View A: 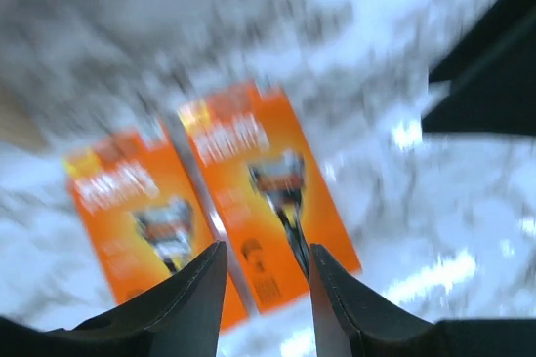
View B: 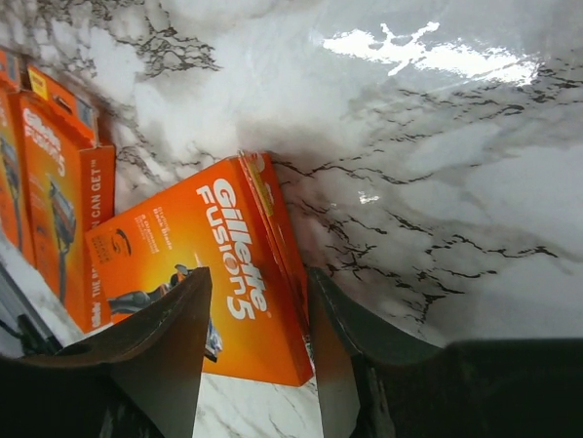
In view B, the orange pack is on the left.
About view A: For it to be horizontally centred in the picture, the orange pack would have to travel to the right.
